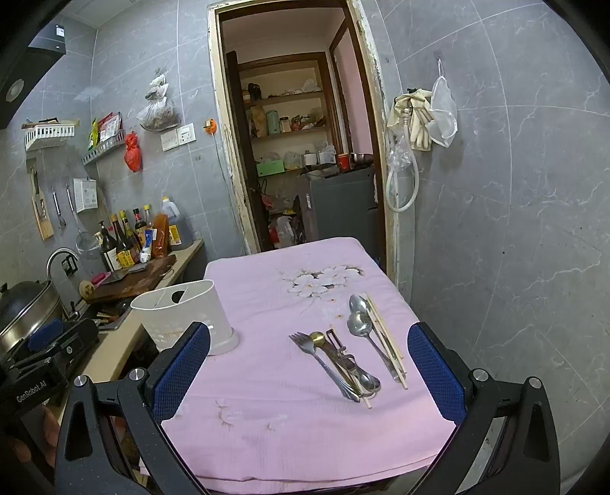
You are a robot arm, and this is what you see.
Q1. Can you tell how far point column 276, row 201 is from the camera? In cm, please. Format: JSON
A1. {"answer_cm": 219.2}

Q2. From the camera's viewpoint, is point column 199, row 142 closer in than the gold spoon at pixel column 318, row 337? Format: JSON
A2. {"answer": false}

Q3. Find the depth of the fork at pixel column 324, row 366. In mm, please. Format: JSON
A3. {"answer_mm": 334}

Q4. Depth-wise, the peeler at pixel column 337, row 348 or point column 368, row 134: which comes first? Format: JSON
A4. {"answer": "peeler at pixel column 337, row 348"}

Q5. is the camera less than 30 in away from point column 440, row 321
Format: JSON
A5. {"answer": false}

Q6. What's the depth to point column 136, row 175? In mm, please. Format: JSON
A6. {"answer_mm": 872}

